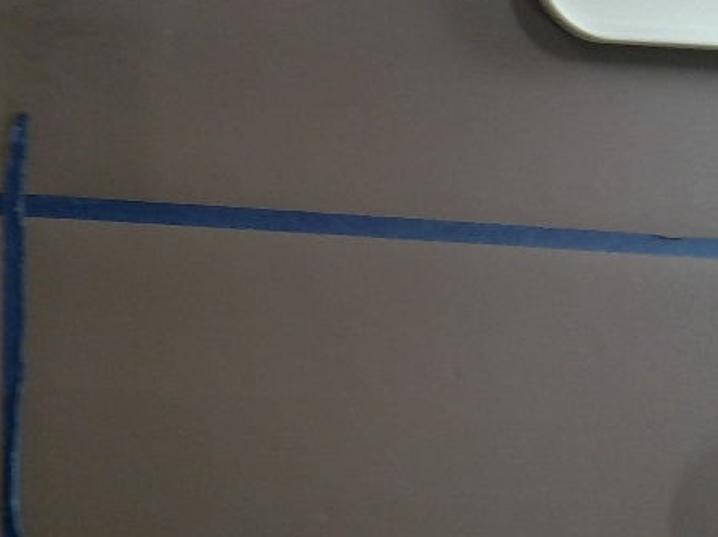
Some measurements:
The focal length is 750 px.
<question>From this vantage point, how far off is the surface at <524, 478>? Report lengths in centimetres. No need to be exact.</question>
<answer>36 cm.</answer>
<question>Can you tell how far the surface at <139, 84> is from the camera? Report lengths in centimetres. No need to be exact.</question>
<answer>33 cm.</answer>
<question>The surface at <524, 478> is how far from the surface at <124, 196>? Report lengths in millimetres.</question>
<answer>228 mm.</answer>
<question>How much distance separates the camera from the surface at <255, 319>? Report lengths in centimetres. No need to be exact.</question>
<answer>34 cm.</answer>
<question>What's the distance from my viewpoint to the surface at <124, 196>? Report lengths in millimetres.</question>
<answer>328 mm.</answer>
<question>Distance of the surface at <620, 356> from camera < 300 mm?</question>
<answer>No.</answer>
